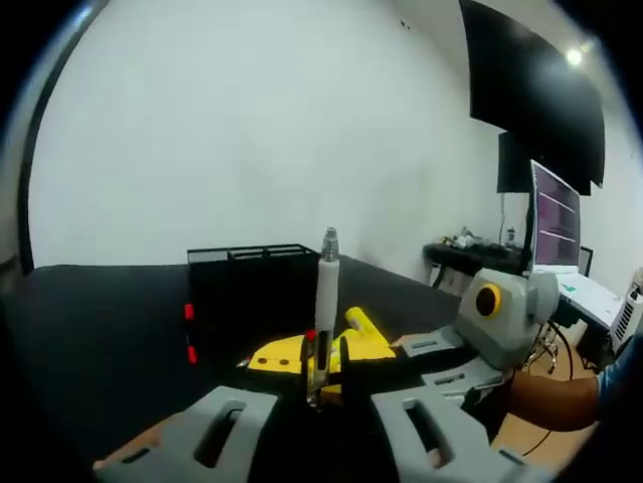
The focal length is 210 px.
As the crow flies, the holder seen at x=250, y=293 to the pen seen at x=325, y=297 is 24cm.
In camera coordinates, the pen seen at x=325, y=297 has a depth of 10cm.
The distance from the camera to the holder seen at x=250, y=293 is 31cm.
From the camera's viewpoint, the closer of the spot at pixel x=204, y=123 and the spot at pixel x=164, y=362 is the spot at pixel x=164, y=362.
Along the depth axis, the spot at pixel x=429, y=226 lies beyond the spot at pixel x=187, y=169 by 70cm.
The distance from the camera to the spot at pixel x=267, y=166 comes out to 61cm.
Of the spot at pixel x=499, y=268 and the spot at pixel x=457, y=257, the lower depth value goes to the spot at pixel x=499, y=268.
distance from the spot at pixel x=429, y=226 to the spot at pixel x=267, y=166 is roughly 99cm
